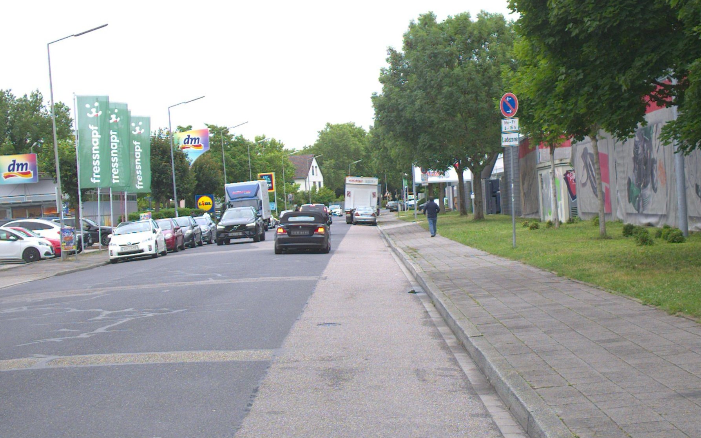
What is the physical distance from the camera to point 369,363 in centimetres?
1267

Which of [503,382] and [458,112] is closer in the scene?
[503,382]

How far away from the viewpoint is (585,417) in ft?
28.2

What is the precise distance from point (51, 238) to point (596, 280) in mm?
36211

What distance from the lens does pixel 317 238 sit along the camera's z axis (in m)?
41.9

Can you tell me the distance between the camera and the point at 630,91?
2132 cm

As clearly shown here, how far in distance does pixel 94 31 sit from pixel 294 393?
42816 mm

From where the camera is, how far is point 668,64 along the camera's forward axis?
20069 mm

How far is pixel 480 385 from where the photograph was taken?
1128cm

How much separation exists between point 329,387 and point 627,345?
9.44ft

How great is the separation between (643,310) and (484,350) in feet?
9.35

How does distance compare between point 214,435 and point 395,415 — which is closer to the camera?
point 214,435

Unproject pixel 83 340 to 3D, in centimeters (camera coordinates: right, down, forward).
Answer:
(-310, 140, 1559)

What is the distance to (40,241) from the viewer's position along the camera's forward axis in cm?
5258

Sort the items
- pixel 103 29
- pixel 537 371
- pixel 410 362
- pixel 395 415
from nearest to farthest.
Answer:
pixel 395 415
pixel 537 371
pixel 410 362
pixel 103 29

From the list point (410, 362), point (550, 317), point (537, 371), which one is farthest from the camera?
point (550, 317)

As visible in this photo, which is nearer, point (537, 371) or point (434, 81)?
point (537, 371)

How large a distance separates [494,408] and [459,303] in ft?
27.0

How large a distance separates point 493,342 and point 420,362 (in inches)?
36.2

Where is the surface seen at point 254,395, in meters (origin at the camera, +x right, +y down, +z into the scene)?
(-0.75, 1.36, 10.38)

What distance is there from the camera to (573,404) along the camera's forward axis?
9091mm

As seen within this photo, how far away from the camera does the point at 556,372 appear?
10.7m

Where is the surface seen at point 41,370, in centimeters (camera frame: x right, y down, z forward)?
(-293, 142, 1273)
